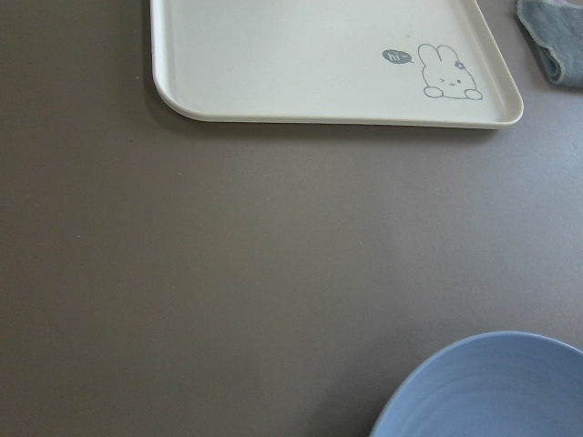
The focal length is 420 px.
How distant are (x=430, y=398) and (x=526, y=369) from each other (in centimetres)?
6.8

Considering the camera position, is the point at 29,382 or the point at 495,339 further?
the point at 495,339

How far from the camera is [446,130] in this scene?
353mm

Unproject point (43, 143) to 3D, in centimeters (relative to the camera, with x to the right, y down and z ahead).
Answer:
(-15.1, -4.7, 25.6)

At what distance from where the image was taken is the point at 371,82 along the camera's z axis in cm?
35.1

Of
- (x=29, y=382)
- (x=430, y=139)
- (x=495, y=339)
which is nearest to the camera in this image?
(x=29, y=382)

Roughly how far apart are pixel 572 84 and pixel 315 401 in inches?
15.75

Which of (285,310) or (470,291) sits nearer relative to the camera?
(285,310)

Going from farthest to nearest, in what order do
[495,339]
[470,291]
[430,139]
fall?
[430,139]
[470,291]
[495,339]

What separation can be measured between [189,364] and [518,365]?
19.6cm

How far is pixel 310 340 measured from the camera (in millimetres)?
248

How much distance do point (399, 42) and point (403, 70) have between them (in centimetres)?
3.4

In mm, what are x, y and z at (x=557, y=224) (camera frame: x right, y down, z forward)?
(213, 3, 340)

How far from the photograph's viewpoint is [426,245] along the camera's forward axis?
11.72 inches

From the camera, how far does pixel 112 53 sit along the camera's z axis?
297 millimetres

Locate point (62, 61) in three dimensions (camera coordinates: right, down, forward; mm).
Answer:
(-154, -107, 284)

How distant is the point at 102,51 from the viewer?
296 mm

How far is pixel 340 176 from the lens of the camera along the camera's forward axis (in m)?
0.303

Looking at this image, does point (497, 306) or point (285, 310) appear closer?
point (285, 310)

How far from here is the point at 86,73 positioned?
0.285 m

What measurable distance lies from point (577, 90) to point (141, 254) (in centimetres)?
44.4

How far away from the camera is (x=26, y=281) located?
221mm

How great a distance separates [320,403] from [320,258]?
0.086 m
